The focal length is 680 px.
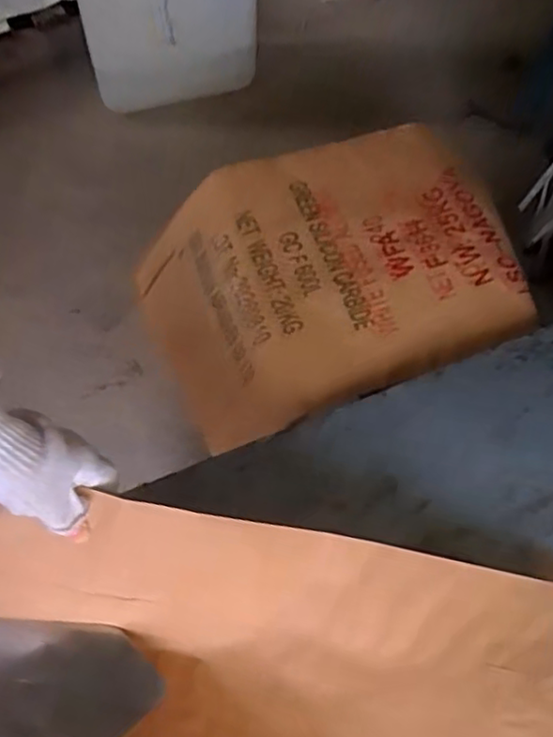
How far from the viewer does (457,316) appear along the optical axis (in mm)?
830

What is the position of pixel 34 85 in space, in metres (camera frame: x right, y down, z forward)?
(-0.571, -0.651, 1.657)

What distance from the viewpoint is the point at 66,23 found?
1655mm

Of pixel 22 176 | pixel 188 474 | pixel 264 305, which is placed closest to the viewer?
pixel 188 474

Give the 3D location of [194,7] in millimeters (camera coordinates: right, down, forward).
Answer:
(-166, -704, 1438)

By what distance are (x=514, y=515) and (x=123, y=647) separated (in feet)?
1.330

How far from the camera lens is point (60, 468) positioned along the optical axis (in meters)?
0.465

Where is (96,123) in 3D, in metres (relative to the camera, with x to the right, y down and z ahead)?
(-0.428, -0.566, 1.662)

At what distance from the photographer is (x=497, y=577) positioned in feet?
1.952

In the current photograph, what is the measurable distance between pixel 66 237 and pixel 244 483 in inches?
41.45

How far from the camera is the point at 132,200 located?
62.10 inches

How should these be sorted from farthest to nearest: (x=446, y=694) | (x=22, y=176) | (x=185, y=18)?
(x=22, y=176), (x=185, y=18), (x=446, y=694)

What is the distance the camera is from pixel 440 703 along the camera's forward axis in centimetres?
56.2

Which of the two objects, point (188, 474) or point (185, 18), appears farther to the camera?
point (185, 18)

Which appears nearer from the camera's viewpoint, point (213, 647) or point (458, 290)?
point (213, 647)

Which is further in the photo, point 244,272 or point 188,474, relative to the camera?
point 244,272

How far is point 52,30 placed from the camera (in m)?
1.665

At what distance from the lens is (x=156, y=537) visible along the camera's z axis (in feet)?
1.686

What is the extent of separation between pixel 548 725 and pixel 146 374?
0.933 m

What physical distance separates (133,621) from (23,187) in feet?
4.328

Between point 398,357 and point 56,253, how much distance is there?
0.995m

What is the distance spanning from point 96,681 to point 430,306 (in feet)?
1.859

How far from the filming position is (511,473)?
70.2 cm
